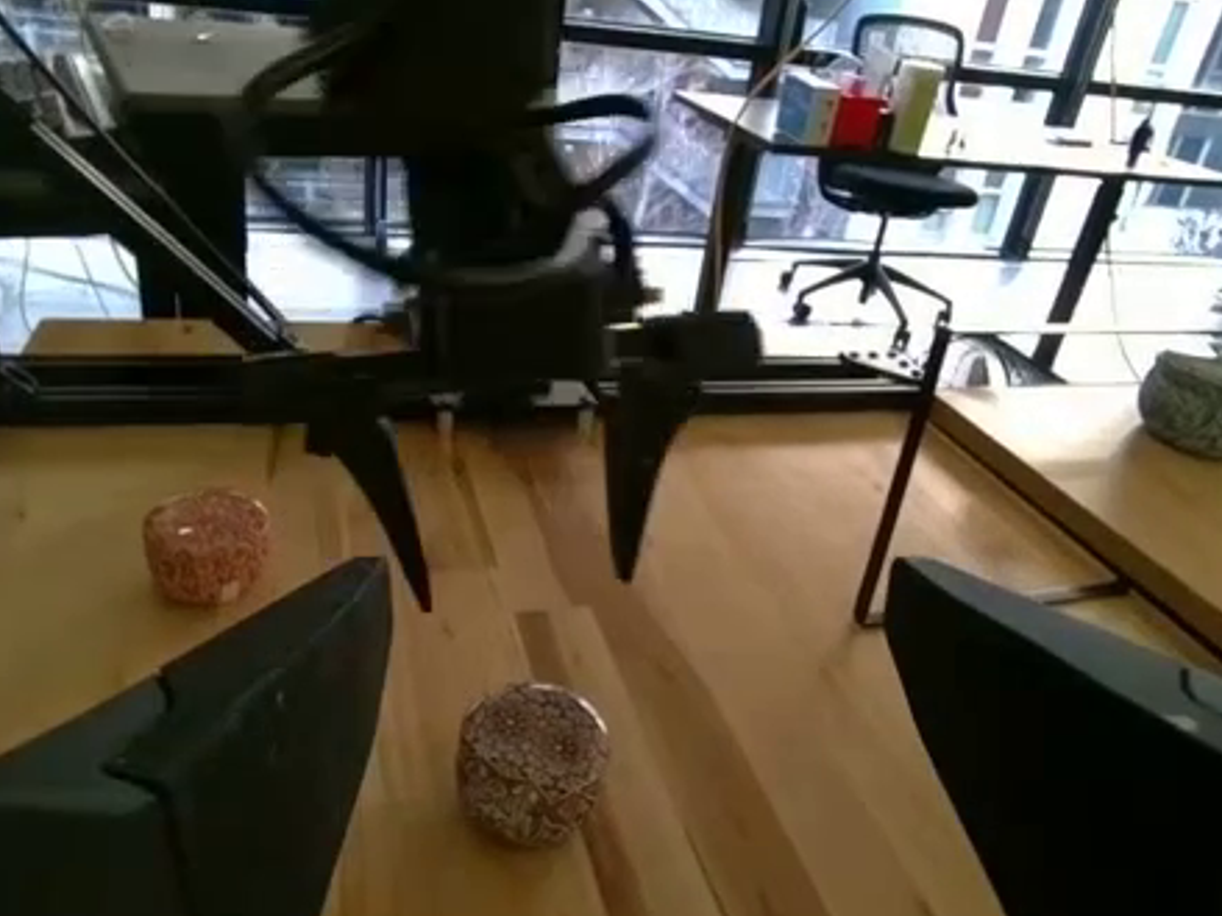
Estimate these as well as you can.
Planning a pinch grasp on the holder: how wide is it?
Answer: Approx. 0.059 m.
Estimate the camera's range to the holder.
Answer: Approx. 0.356 m.
